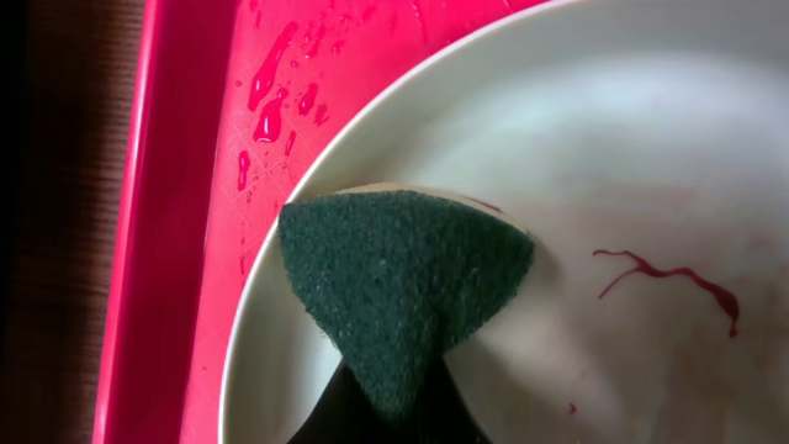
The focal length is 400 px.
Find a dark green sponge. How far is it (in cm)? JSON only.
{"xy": [407, 278], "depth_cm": 7.4}
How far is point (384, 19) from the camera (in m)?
0.097
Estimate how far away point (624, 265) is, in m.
0.092
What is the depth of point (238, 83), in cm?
10.1
